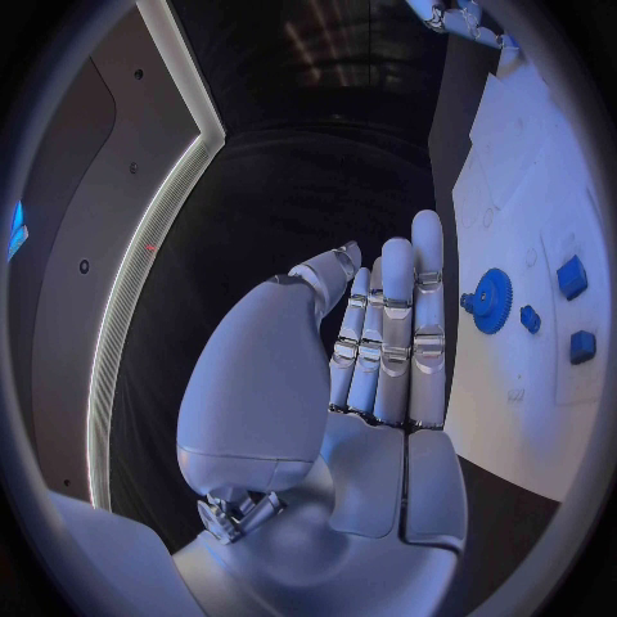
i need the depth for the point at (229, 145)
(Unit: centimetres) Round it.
Looks like 122 centimetres.
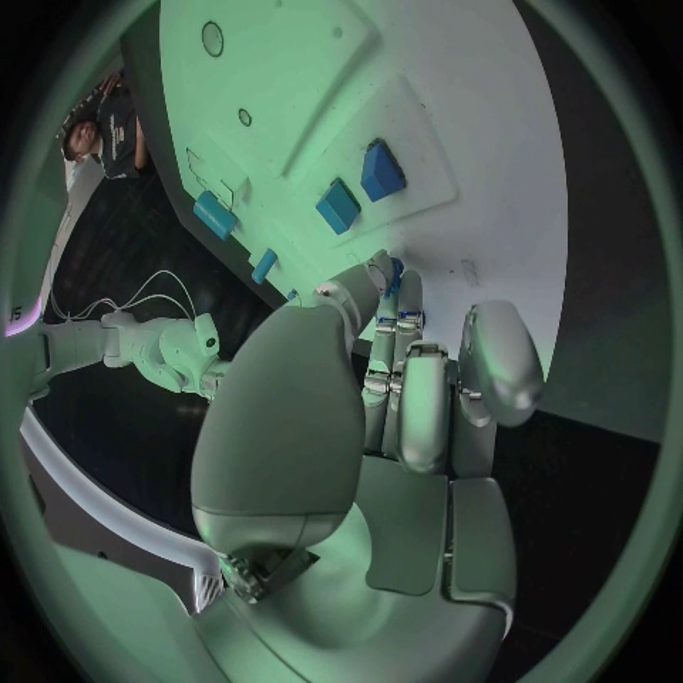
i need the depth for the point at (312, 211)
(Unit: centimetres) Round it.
Looks like 14 centimetres.
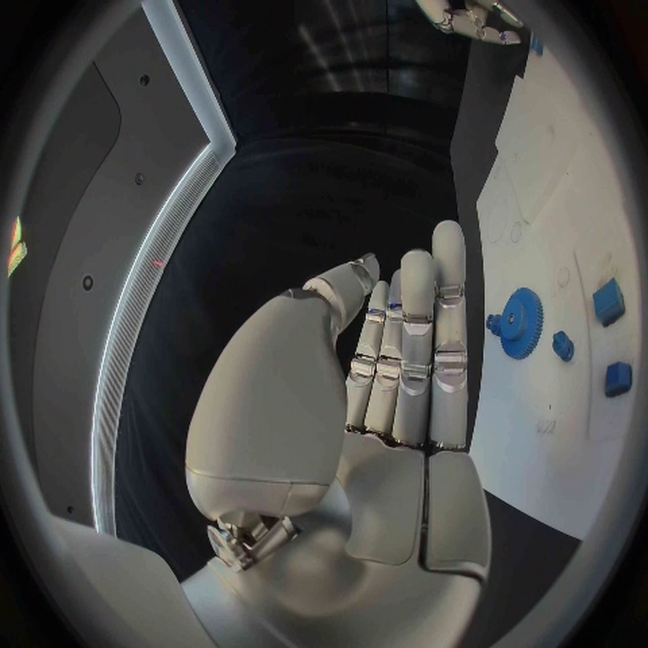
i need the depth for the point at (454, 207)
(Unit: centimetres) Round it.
Looks like 59 centimetres.
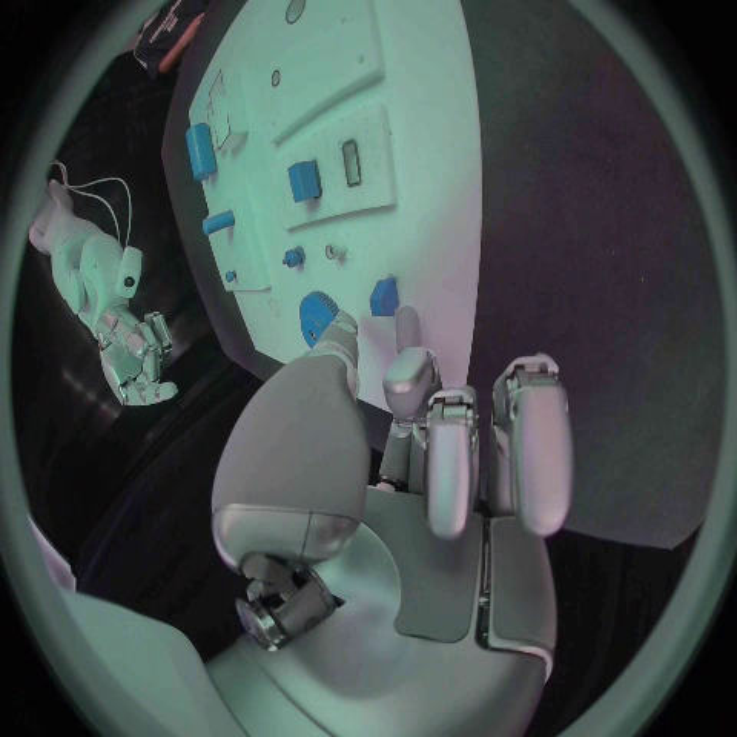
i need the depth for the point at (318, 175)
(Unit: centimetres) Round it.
Looks like 12 centimetres.
